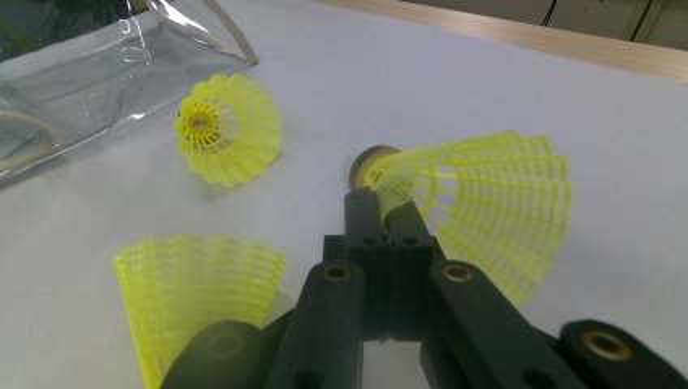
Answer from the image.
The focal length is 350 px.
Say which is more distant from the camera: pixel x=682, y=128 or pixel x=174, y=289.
Of pixel x=682, y=128 and pixel x=174, y=289, the camera is farther from pixel x=682, y=128.

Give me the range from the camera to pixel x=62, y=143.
The camera's distance to pixel x=62, y=143 comes out to 26.1 cm.

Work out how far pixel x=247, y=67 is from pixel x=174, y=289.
Going straight from pixel x=247, y=67 to pixel x=174, y=289 covers 27.5 cm.

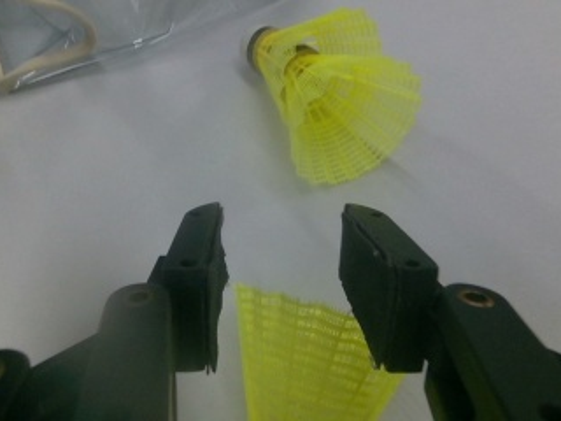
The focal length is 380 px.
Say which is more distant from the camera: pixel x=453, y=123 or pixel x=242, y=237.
Of pixel x=453, y=123 and pixel x=242, y=237, the camera is farther from pixel x=453, y=123.

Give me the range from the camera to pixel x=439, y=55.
The camera's distance to pixel x=439, y=55 comes out to 25.1 cm.

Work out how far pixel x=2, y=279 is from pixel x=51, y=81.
Going straight from pixel x=2, y=279 to pixel x=51, y=81 covers 13.4 cm.

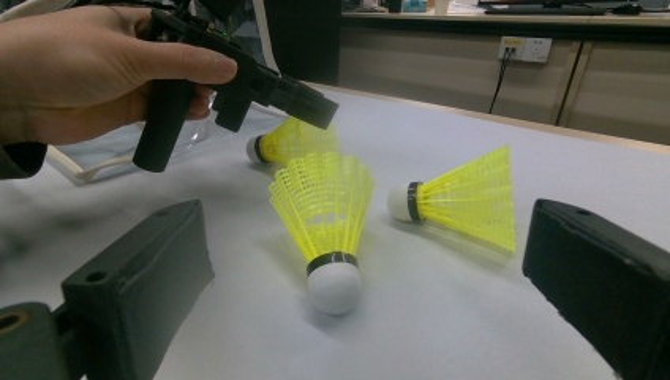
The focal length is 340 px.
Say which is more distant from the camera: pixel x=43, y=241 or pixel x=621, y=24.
Of pixel x=43, y=241 and pixel x=621, y=24, the camera is farther from pixel x=621, y=24.

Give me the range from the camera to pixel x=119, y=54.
The camera's distance to pixel x=119, y=54 comes out to 18.3 cm.

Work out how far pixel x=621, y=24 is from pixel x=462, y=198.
Going straight from pixel x=621, y=24 to pixel x=462, y=198 covers 126.7 cm.

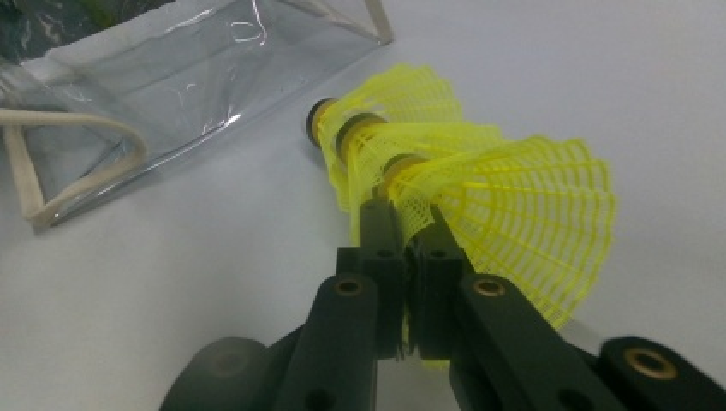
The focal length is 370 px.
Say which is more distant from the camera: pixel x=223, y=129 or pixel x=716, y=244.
Of pixel x=223, y=129 and pixel x=716, y=244, the camera is farther from pixel x=223, y=129.

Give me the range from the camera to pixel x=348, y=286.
The camera's distance to pixel x=348, y=286 comes out to 7.3 cm.

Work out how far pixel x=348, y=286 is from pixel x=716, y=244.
Going straight from pixel x=348, y=286 to pixel x=716, y=244 covers 14.3 cm.

